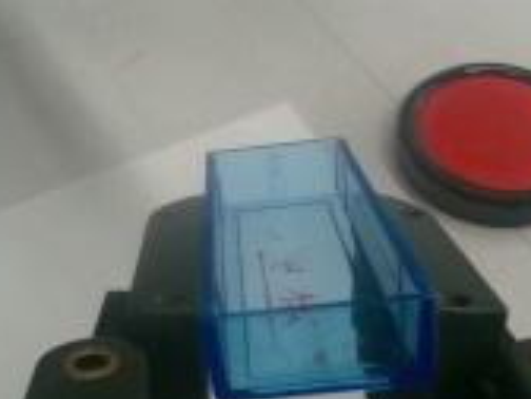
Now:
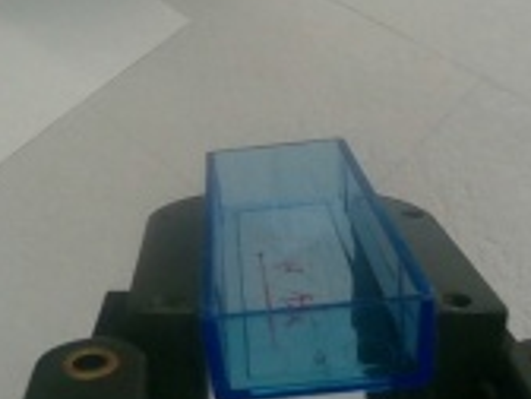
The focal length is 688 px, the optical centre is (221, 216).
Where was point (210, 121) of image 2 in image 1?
out of view
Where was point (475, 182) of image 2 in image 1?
out of view
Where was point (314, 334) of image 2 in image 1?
moved
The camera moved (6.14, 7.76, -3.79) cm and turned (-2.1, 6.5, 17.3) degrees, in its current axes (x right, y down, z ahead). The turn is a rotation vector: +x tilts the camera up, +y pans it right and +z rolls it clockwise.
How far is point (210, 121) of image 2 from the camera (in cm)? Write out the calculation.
Same point in image 1: out of view, so can't triangulate
Depth by eye ≈ 23.2 cm
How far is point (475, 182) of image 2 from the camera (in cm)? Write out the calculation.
Same point in image 1: out of view, so can't triangulate
Depth by eye ≈ 20.3 cm
